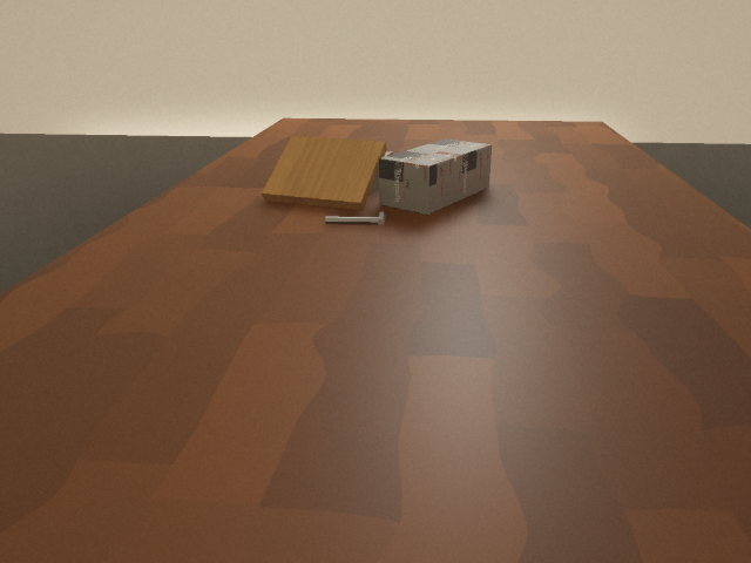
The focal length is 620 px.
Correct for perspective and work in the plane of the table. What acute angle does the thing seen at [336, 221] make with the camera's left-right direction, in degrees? 3
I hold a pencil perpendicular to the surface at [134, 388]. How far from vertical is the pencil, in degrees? 0
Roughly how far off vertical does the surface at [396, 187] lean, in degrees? 0
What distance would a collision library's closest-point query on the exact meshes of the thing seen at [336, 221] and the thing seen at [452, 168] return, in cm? 2.9
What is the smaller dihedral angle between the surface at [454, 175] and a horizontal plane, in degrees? 90
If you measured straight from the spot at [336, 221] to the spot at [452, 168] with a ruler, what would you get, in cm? 12.3
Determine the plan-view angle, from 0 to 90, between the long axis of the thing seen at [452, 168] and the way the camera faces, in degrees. 37
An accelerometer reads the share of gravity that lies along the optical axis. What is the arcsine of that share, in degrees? 23
